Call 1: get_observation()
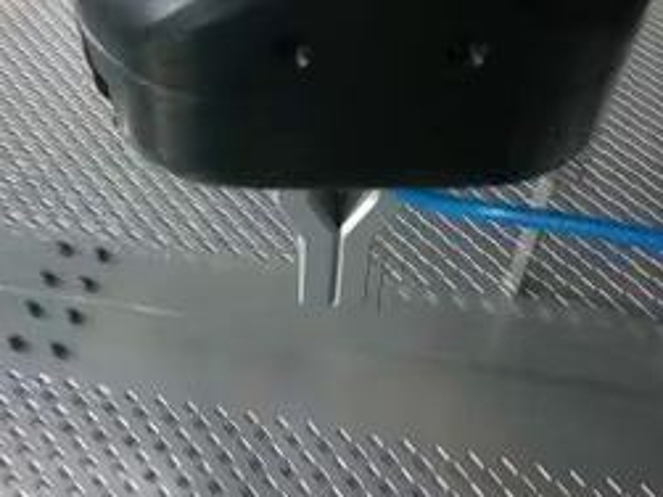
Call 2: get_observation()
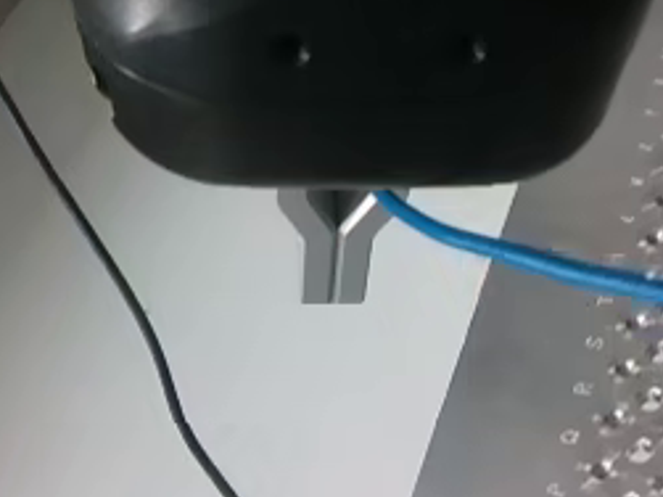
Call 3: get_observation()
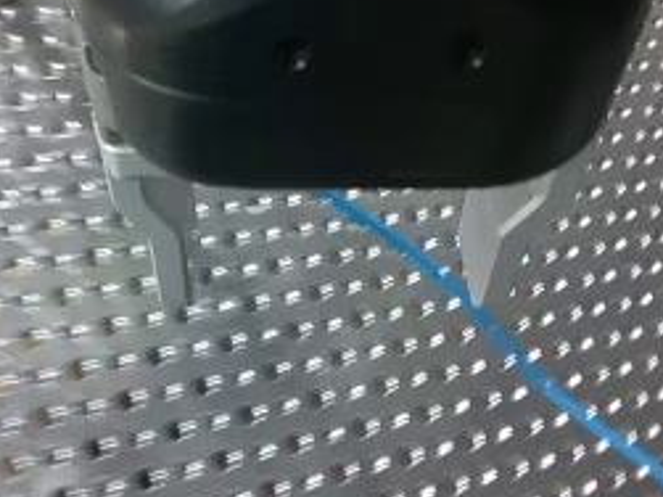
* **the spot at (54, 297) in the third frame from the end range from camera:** 22.2 in
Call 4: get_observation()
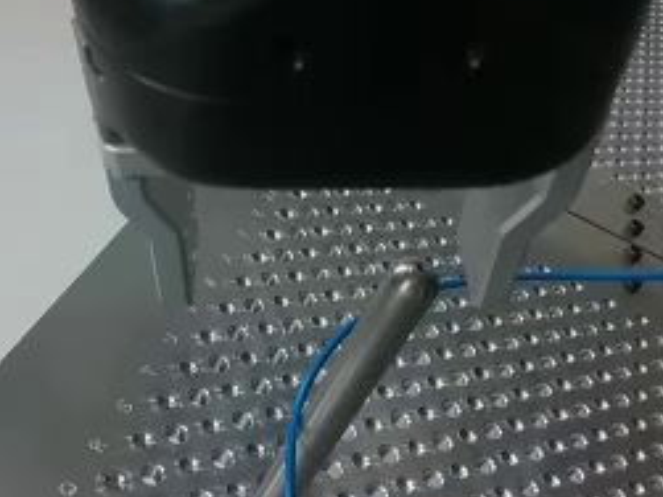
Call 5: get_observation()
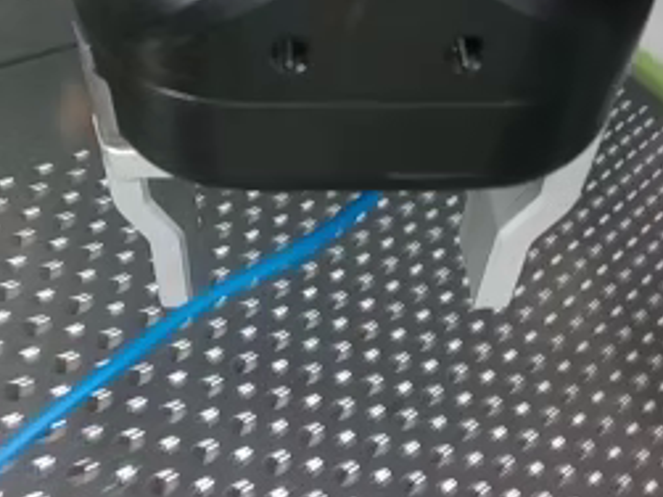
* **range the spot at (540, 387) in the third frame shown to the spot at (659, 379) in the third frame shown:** 2.4 in
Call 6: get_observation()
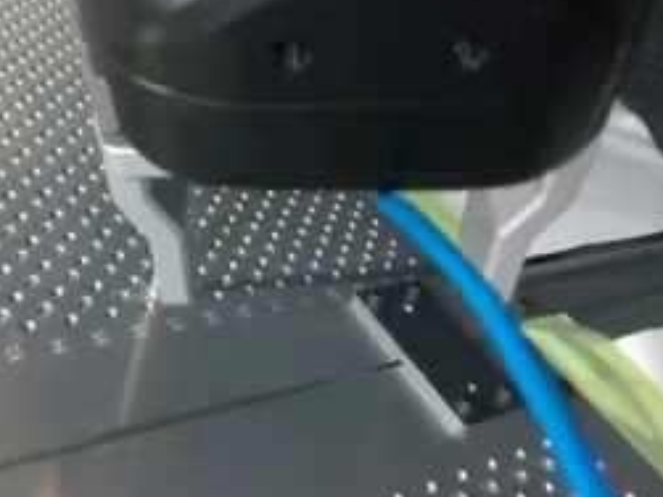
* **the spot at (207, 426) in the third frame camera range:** 11.2 in
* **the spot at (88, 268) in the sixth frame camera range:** 15.9 in
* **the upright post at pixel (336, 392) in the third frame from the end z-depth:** 7.8 in
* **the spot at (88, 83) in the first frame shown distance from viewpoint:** 29.3 in
